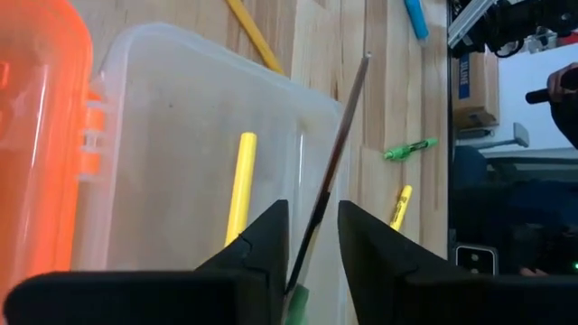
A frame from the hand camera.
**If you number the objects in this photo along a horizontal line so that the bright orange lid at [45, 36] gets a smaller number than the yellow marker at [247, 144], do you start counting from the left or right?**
left

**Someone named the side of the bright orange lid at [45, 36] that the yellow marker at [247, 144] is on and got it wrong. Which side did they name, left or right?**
left

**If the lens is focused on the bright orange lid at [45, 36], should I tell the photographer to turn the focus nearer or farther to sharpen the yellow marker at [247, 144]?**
farther

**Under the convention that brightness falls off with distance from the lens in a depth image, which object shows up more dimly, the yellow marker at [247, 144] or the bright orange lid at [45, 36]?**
the yellow marker

